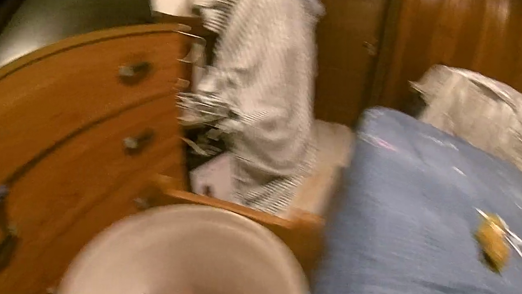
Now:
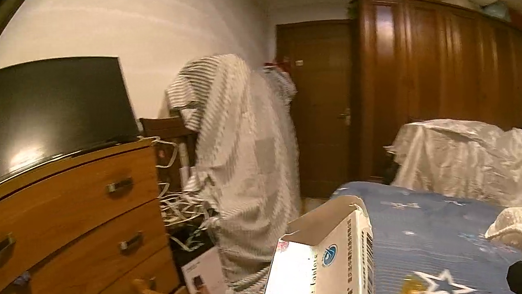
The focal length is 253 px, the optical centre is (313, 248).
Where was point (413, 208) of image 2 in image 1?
[453, 149]
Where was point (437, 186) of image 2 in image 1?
[462, 134]
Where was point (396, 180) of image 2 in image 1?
[422, 118]
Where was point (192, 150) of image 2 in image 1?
[210, 51]
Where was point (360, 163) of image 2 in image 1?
[382, 94]
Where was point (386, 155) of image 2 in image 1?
[410, 91]
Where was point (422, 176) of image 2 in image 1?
[449, 120]
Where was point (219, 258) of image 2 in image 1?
[230, 167]
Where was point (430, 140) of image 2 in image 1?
[465, 88]
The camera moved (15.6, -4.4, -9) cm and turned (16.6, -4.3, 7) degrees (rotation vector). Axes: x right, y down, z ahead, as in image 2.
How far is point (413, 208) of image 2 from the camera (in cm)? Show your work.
In image 1: (453, 149)
Lens distortion: too large to triangulate
Estimated depth ≈ 93.6 cm
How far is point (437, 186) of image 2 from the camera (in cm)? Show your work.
In image 1: (462, 134)
Lens distortion: too large to triangulate
Estimated depth ≈ 140.4 cm
